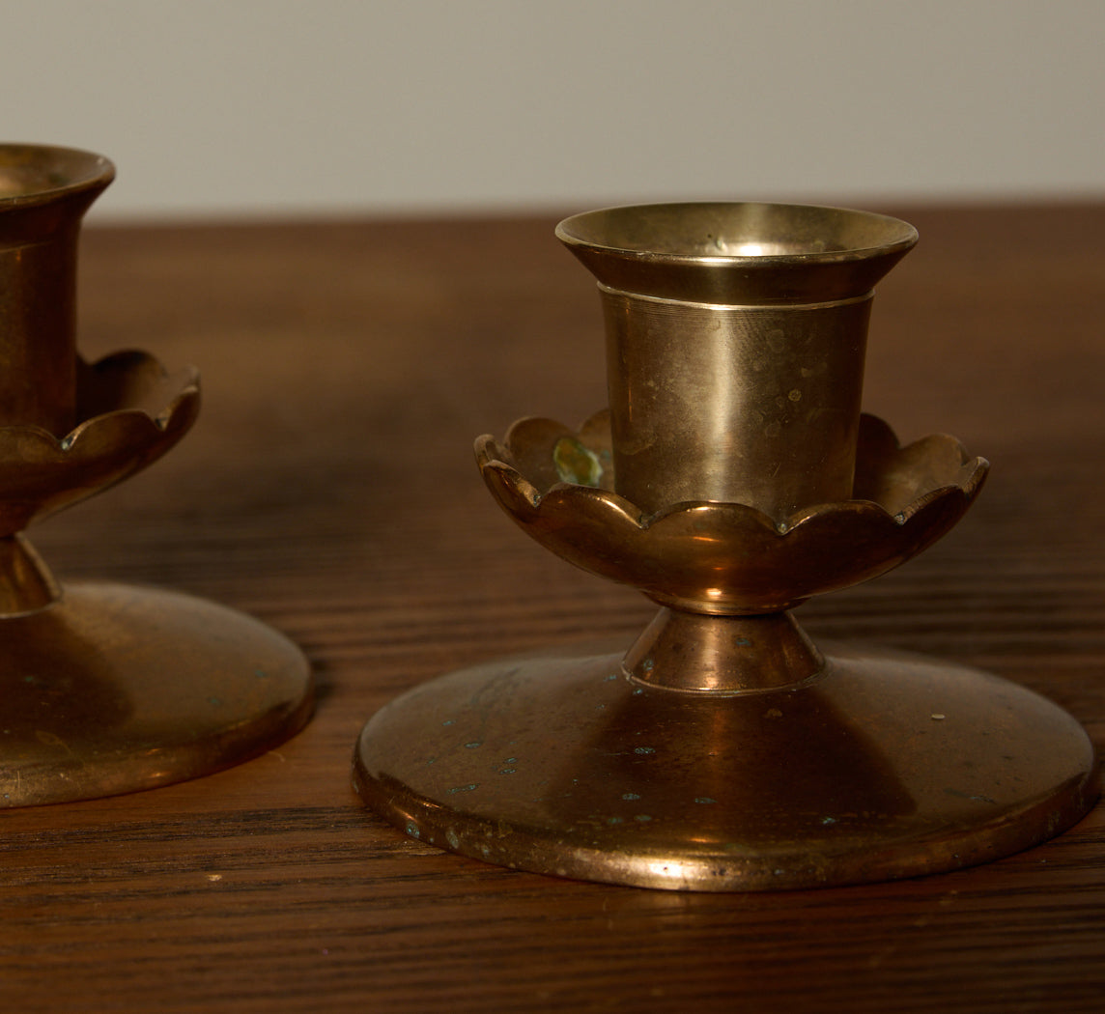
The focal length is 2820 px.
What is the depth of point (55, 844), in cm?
28.7
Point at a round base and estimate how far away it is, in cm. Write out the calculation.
Pixel: (729, 773)
Edges: (354, 773), (1094, 773)
Apparent size = 1094 - 354 = 740 px
Actual size ≈ 7.5 cm
Depth = focal length * actual size / apparent size = 2820 * 7.5 / 740 = 28.6 cm
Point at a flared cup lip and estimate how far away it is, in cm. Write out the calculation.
Pixel: (719, 247)
Edges: (556, 228), (914, 235)
Apparent size = sqrt((914 - 556)^2 + (235 - 228)^2) = 358 px
Actual size ≈ 3.8 cm
Depth = focal length * actual size / apparent size = 2820 * 3.8 / 358 = 29.9 cm
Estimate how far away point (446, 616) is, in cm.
36.3
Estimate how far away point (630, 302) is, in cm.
29.1
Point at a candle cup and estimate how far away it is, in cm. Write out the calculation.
Pixel: (736, 346)
Edges: (733, 501), (739, 204)
Apparent size = sqrt((739 - 733)^2 + (501 - 204)^2) = 297 px
Actual size ≈ 3.1 cm
Depth = focal length * actual size / apparent size = 2820 * 3.1 / 297 = 29.4 cm
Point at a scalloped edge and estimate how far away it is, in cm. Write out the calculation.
Pixel: (714, 507)
Edges: (480, 467), (975, 493)
Apparent size = sqrt((975 - 480)^2 + (493 - 467)^2) = 496 px
Actual size ≈ 5.0 cm
Depth = focal length * actual size / apparent size = 2820 * 5.0 / 496 = 28.4 cm
